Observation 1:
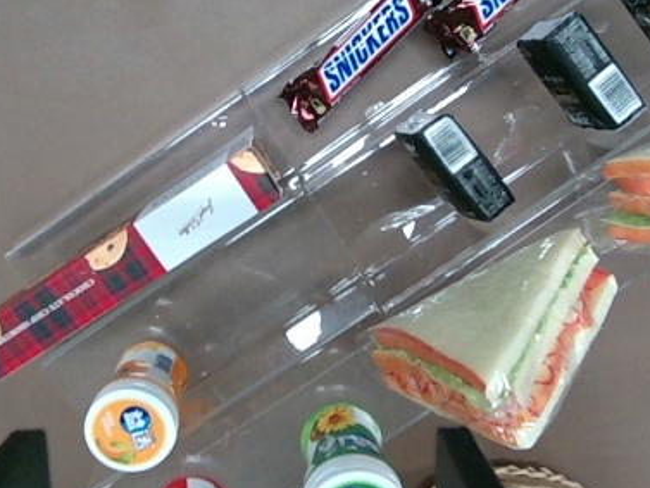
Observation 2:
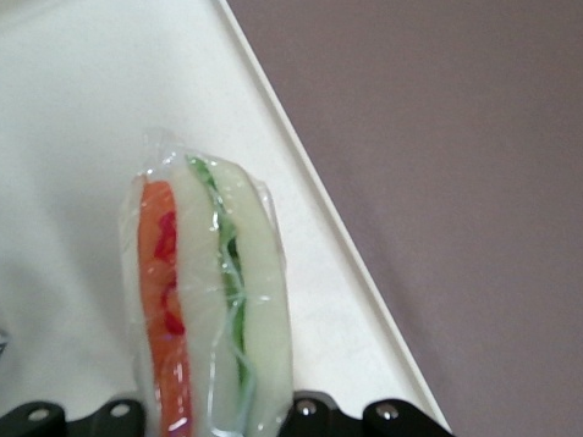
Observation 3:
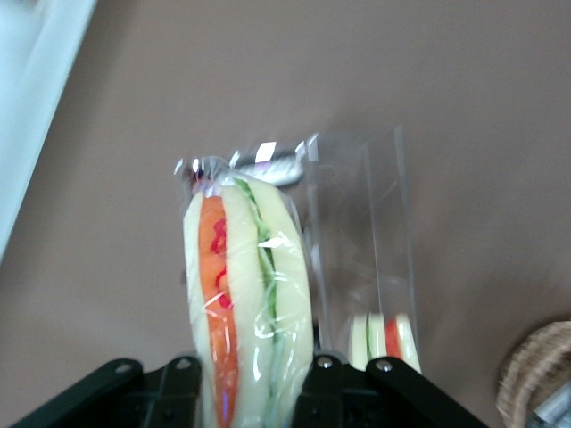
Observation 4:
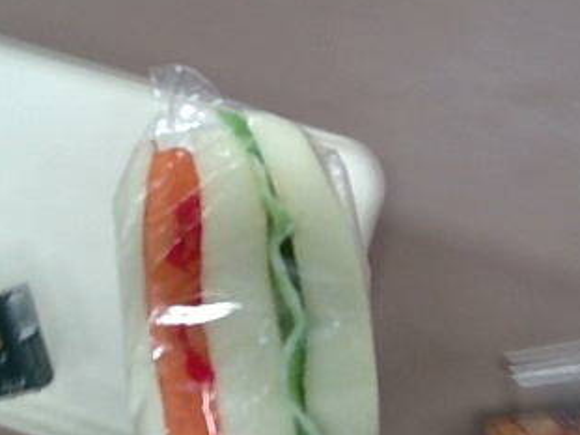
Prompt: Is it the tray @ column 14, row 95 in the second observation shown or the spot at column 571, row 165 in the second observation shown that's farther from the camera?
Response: The spot at column 571, row 165 in the second observation shown lies farther out.

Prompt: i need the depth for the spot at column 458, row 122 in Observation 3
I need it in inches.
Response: Somewhere near 16.4 inches.

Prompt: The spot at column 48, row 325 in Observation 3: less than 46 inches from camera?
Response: Yes

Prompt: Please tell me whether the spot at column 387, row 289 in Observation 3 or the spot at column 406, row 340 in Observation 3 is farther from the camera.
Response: The spot at column 387, row 289 in Observation 3.

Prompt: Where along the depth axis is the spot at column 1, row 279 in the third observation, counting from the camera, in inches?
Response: About 19.0 inches from the camera.

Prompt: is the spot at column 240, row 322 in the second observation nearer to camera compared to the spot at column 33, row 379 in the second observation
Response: Yes

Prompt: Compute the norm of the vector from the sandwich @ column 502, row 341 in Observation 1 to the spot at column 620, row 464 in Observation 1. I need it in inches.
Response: About 14.2 inches.

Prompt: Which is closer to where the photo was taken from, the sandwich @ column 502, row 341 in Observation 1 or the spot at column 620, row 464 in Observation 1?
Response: That would be the sandwich @ column 502, row 341 in Observation 1.

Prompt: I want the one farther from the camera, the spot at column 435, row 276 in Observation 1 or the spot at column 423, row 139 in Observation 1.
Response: The spot at column 435, row 276 in Observation 1 is further.

